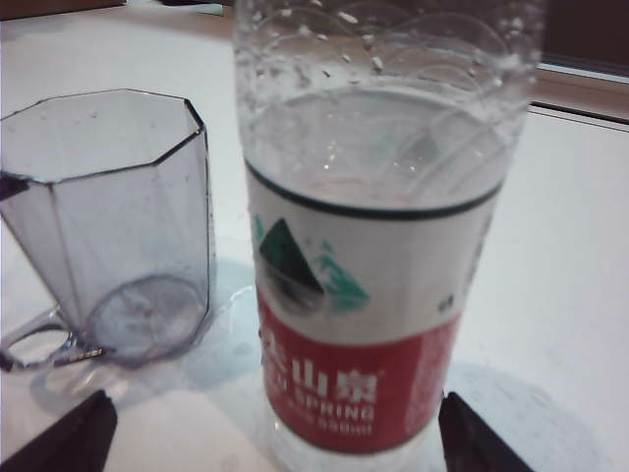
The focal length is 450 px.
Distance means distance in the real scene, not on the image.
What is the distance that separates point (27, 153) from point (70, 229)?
5.6 cm

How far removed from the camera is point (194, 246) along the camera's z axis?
18.7 centimetres

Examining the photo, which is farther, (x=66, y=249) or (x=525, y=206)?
(x=525, y=206)

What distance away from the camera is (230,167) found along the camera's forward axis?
0.36m

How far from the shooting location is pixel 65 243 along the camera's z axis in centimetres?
15.2

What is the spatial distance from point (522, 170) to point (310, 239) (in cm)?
31.7

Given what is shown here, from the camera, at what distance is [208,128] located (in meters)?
0.41

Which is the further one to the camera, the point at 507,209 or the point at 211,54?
the point at 211,54

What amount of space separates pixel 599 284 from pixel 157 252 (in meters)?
0.24

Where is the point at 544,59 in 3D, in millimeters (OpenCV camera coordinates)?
(280, -218, 560)

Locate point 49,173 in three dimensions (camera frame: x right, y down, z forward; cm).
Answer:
(-11.6, -2.6, 19.2)

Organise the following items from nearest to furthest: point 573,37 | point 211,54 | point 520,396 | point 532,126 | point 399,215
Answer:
1. point 399,215
2. point 520,396
3. point 532,126
4. point 573,37
5. point 211,54

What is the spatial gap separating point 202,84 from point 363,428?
1.506 feet

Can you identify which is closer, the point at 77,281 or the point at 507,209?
the point at 77,281

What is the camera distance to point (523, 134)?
417 mm

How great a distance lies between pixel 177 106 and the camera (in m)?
0.19

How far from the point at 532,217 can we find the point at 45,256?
0.29 meters

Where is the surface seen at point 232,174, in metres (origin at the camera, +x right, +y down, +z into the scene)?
(-0.068, -0.047, 0.347)

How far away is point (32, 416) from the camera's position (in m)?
0.19

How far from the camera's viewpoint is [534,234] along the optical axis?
29.5 cm

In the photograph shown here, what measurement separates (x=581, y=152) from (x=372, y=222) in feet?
1.24

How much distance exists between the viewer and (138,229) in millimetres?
160

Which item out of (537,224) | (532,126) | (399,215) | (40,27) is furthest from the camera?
(40,27)
